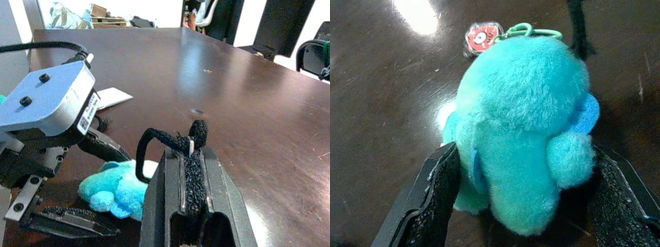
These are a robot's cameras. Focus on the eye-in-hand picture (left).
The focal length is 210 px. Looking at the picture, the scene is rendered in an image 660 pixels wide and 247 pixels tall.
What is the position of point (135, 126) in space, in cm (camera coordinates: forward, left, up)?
(32.0, 4.4, -0.8)

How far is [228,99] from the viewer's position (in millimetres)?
420

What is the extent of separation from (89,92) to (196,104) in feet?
0.93

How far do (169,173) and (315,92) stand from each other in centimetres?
53.6

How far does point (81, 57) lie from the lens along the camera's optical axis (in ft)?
0.52

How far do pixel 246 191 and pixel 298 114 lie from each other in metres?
0.24

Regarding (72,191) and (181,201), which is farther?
(72,191)

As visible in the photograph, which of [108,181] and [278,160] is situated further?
[278,160]

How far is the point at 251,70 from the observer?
1.913 ft

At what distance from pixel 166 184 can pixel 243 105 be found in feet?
1.20

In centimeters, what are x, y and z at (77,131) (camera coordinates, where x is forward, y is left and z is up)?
(12.2, 5.1, -0.6)

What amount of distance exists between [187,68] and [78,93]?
1.532 feet

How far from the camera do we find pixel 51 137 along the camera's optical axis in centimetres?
11.7

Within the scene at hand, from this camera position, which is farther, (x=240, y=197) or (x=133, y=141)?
(x=133, y=141)

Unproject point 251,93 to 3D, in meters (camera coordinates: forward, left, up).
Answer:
(0.450, -0.187, 0.060)

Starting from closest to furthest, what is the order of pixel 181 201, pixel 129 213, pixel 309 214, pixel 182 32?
pixel 181 201 → pixel 129 213 → pixel 309 214 → pixel 182 32

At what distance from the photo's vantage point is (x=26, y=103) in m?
0.11

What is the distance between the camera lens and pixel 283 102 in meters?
0.43

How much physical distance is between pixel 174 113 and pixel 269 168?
6.69 inches

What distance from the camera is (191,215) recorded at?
0.07 meters

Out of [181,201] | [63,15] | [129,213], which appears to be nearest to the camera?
[181,201]

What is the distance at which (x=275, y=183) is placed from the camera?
0.788 feet

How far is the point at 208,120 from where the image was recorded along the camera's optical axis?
35.0 centimetres
